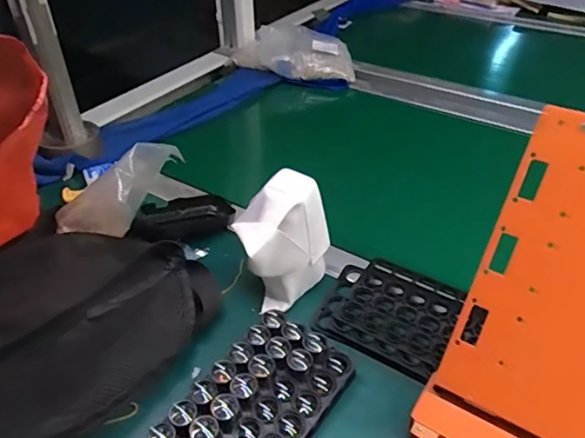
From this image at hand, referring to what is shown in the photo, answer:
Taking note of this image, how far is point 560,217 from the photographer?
1.217 feet

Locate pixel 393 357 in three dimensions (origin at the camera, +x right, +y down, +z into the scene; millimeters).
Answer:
(95, 130, 468)

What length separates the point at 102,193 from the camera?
56.9cm

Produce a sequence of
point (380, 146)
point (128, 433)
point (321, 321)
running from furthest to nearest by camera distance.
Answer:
point (380, 146)
point (321, 321)
point (128, 433)

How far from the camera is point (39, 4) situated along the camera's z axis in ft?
2.111

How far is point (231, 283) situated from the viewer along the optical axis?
549mm

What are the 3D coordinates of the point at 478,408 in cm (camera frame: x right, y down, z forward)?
(14.5, 14.8, 39.1)

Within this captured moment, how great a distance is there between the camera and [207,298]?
20.48 inches

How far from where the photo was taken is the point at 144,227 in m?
0.602

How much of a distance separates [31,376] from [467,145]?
3.026 feet

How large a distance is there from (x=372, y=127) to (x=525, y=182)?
68.8 cm

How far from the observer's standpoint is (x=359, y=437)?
0.416 metres

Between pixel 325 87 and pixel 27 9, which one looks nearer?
pixel 27 9

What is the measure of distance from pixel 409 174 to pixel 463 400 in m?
0.783

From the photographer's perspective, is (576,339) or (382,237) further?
(382,237)

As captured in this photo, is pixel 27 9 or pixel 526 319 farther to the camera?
pixel 27 9

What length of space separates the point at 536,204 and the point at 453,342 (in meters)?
0.124

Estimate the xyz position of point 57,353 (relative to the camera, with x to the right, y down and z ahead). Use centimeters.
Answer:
(-21.6, 12.3, 45.9)

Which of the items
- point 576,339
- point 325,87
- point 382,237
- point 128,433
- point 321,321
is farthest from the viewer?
point 382,237

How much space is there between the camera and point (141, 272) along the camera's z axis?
0.504 m

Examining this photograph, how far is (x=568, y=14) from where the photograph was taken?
3.989 ft

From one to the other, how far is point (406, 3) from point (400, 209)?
600mm

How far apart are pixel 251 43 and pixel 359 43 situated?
533 millimetres
